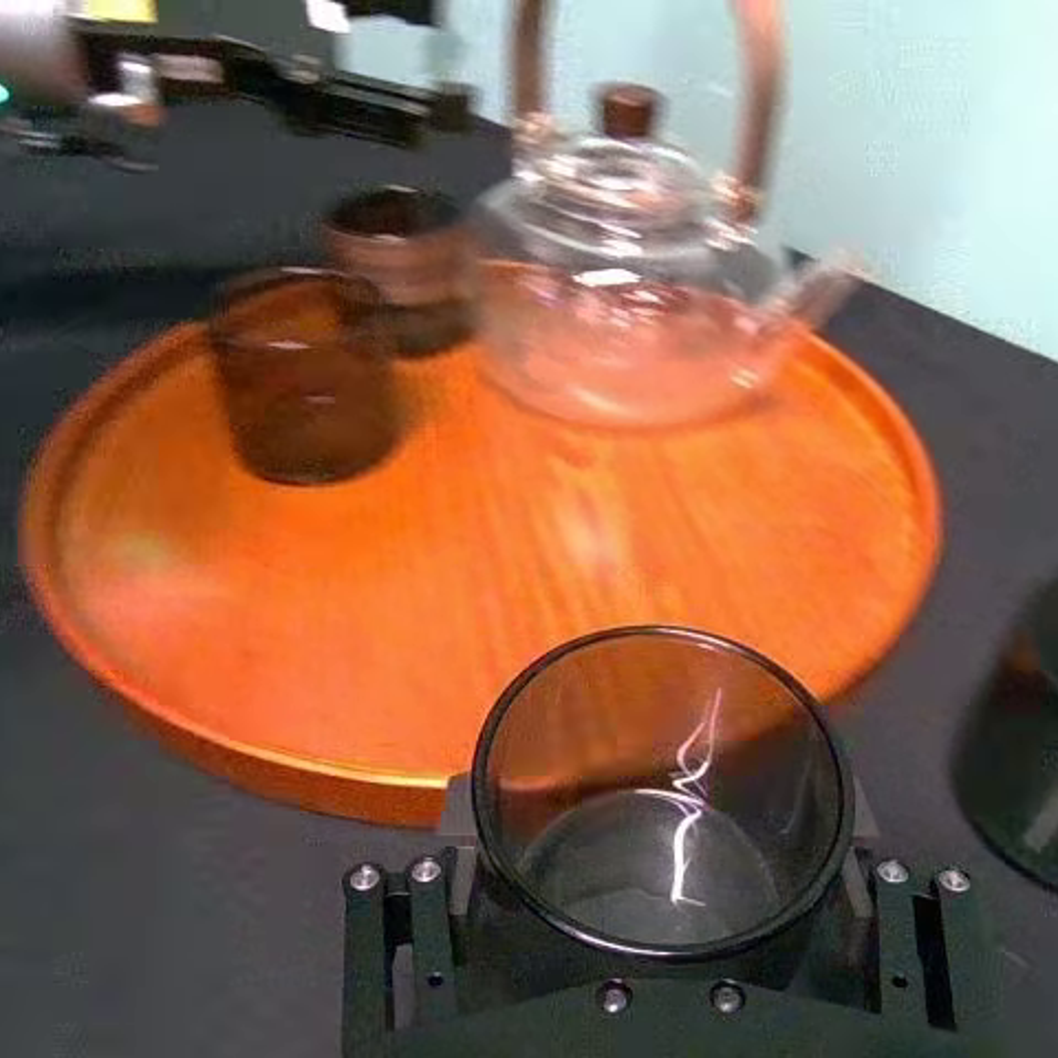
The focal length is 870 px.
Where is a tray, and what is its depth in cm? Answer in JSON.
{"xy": [320, 640], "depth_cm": 27.0}
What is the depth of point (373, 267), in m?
0.378
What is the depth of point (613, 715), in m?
0.189
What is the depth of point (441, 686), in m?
0.259
